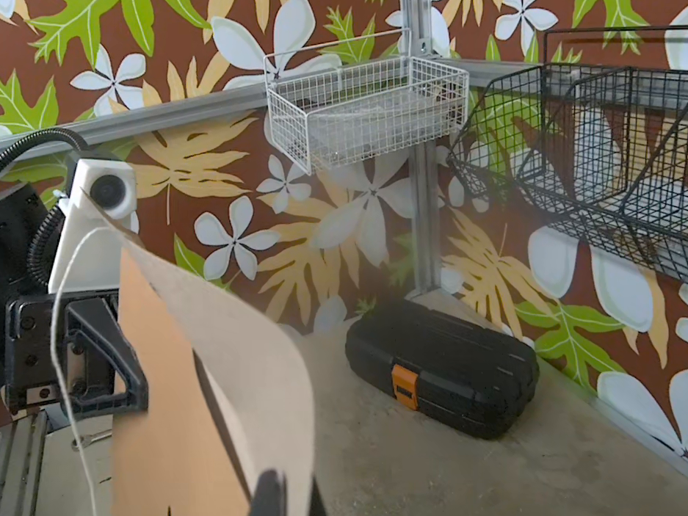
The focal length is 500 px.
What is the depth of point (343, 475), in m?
0.61
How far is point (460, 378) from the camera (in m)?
0.63
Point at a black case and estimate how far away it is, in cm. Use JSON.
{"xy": [458, 371], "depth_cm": 64.5}
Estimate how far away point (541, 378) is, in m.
0.71
